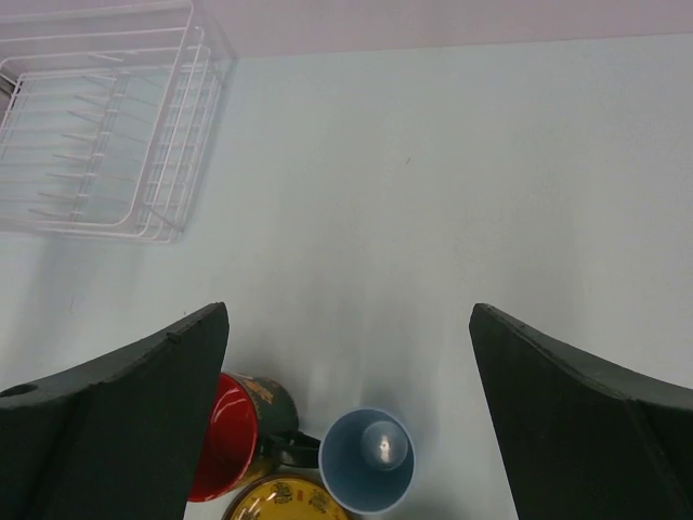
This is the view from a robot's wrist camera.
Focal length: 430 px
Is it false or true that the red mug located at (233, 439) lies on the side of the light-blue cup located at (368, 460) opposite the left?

False

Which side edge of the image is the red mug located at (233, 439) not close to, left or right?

Right

